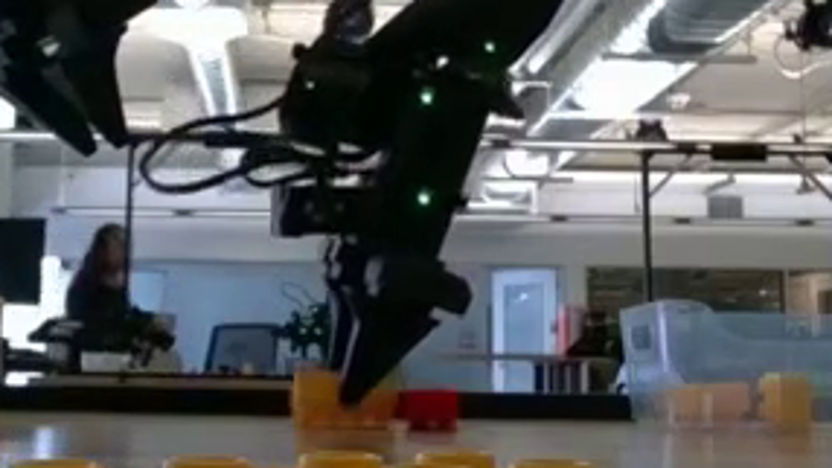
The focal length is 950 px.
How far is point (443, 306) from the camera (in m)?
0.531
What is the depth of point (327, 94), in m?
0.629
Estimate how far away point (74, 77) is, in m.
0.603
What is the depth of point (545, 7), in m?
0.588
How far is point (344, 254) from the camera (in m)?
0.650
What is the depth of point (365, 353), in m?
0.591
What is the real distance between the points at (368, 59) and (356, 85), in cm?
2.9
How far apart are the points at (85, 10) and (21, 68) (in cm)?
12.1
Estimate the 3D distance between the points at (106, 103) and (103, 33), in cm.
8.2
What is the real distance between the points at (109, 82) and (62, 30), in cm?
6.9
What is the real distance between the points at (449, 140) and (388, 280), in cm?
11.7
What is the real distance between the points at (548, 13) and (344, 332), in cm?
24.3
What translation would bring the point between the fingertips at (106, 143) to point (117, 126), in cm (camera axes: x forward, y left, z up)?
-2.2, -1.2, 0.9
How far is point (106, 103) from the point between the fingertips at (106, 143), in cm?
4.2
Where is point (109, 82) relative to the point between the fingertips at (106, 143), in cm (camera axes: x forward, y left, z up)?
-3.5, -0.9, 3.6
